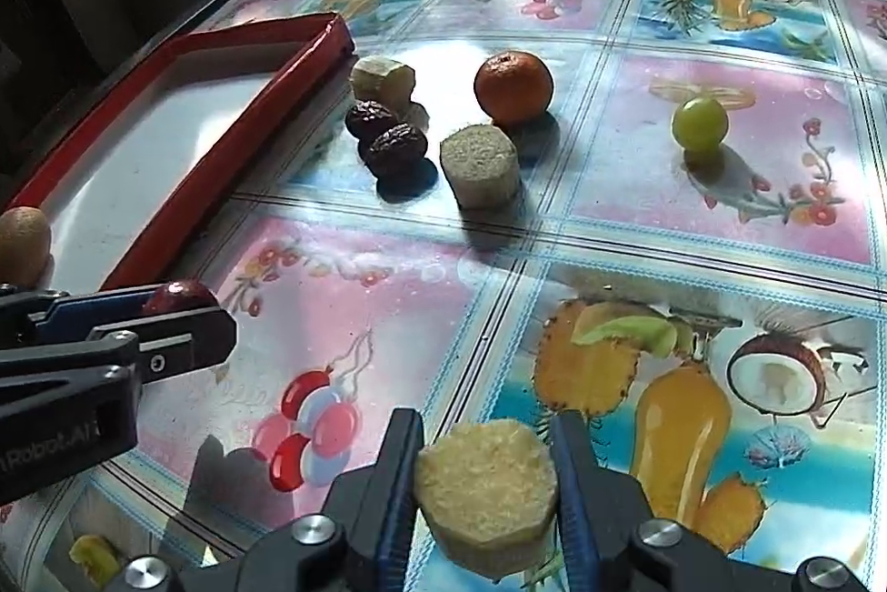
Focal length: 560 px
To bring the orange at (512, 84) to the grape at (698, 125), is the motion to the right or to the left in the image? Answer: Right
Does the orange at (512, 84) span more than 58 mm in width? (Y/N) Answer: N
